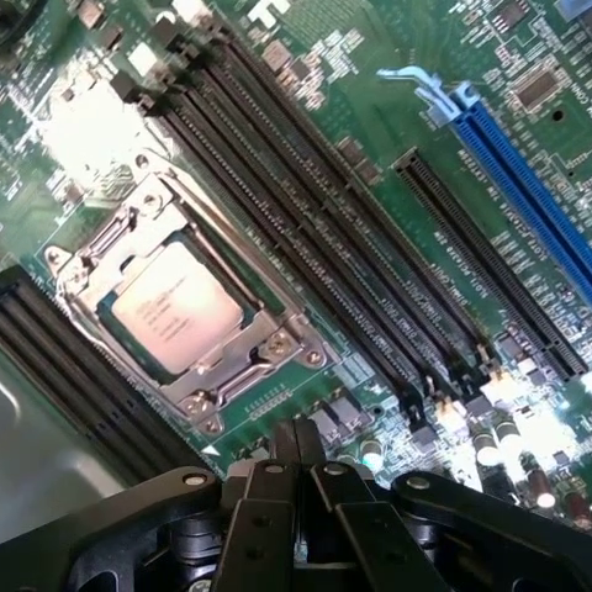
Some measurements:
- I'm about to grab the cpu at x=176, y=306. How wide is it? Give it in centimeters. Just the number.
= 3.9
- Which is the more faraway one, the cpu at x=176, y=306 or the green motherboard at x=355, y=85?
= cpu
